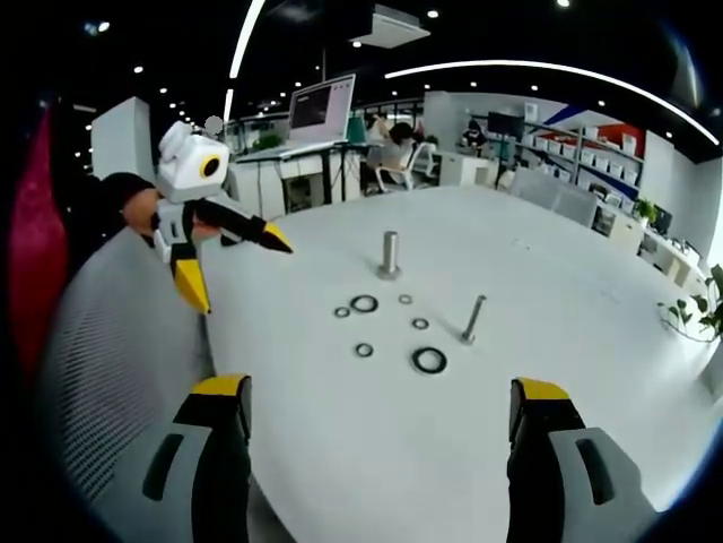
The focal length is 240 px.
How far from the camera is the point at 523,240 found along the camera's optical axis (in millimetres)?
481

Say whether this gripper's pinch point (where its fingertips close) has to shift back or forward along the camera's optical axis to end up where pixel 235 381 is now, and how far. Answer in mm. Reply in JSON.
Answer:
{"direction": "back", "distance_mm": 51}

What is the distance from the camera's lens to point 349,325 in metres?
0.258

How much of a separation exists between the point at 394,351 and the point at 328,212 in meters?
0.441

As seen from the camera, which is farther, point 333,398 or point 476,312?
point 476,312

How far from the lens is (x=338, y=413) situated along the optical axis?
0.562 ft

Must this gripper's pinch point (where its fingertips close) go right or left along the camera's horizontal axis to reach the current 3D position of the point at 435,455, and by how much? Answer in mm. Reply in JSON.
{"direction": "right", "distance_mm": 46}

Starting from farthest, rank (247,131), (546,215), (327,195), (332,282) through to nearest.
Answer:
(247,131) > (327,195) > (546,215) > (332,282)

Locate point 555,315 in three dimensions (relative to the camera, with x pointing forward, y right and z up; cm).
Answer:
(26.6, 26.8, -5.7)

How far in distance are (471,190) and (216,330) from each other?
1000 mm

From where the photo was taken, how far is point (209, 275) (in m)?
0.334

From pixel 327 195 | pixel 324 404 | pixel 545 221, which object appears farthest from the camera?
pixel 327 195

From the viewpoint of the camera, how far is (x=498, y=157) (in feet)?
10.075

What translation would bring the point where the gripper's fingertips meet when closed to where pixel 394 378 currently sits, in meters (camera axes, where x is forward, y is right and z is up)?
(0.077, 0.019, -0.031)

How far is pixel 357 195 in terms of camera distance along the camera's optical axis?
237.8 cm

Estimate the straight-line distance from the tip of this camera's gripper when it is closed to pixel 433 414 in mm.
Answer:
84

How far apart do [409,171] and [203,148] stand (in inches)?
91.42

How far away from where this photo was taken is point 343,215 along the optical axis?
0.558 metres

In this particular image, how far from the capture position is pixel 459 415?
0.166 meters

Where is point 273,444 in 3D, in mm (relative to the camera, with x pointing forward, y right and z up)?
(142, -74, -131)

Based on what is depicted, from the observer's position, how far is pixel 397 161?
214.9cm

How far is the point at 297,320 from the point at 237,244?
0.267 m

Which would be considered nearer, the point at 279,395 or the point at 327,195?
the point at 279,395

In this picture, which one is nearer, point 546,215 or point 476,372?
point 476,372

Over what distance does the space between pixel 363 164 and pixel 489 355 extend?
98.77 inches

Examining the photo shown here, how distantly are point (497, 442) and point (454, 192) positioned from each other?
0.849 meters

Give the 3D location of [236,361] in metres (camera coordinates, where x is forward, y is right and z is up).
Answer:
(0.206, -0.135, -0.087)
